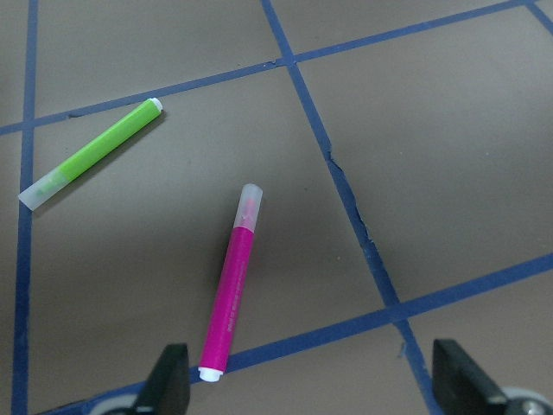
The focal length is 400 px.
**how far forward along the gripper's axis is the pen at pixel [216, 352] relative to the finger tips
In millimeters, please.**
78

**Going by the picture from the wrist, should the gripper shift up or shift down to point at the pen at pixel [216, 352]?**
down

